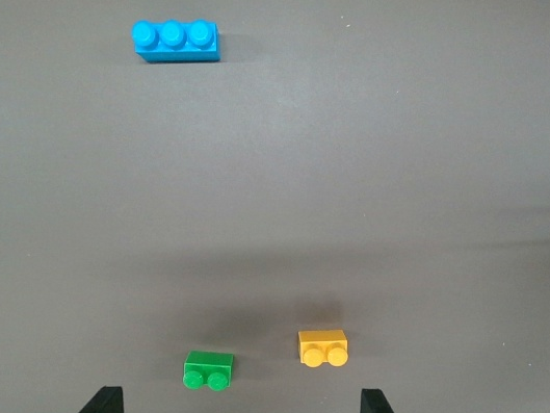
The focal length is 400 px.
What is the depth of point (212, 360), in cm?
55.0
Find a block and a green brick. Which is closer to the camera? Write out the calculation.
Block: at (169, 41), depth ~ 44.9 cm
Green brick: at (207, 368), depth ~ 53.3 cm
Compare the depths: 44.9 < 53.3
Closer to the camera: block
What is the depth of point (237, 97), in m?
0.51
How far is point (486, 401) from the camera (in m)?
0.59
